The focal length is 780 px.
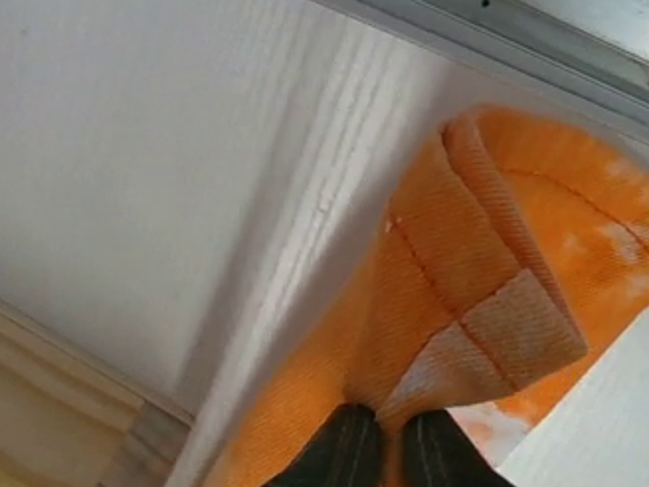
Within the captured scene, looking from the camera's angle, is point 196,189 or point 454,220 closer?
point 454,220

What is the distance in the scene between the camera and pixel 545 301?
126 mm

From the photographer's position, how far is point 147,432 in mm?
224

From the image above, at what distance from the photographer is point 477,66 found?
186 mm

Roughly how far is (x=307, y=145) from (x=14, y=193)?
0.081m

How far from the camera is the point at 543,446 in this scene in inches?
8.81

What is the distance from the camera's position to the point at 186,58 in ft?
0.639

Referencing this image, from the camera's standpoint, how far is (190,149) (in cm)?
20.4

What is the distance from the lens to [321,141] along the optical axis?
197 millimetres

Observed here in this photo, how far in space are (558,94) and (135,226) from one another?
0.115 metres

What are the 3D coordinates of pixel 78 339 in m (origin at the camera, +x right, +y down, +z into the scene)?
(-0.072, 0.029, 0.234)

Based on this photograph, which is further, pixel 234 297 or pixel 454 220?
pixel 234 297

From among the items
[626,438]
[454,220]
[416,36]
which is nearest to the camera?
[454,220]

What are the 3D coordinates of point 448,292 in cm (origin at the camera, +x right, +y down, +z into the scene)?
(2.1, 0.8, 13.1)

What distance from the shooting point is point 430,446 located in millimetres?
113

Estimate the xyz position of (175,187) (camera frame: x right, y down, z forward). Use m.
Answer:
(-0.038, -0.014, 0.209)

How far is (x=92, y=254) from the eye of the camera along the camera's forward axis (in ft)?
0.726

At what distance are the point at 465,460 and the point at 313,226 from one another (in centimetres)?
11.0

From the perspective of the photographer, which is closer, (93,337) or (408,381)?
(408,381)

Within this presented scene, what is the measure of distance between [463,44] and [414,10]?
14 mm

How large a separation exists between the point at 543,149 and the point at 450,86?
27mm

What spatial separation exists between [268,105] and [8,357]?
3.90 inches

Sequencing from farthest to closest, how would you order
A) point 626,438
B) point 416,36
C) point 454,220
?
1. point 626,438
2. point 416,36
3. point 454,220
